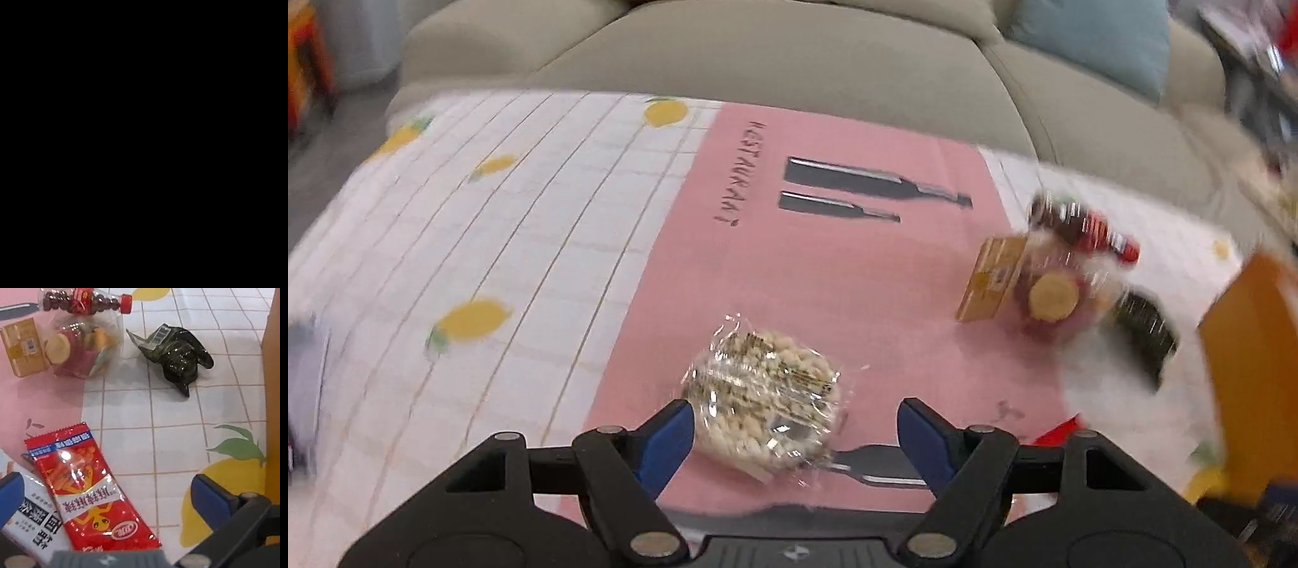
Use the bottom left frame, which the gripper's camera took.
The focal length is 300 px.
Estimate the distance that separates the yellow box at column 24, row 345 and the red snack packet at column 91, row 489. It's about 17.8 centimetres.
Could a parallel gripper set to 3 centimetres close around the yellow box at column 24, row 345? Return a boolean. False
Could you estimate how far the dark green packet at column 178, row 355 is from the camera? 30.5 centimetres from the camera.
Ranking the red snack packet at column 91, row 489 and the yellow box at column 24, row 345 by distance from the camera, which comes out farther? The more distant is the yellow box.
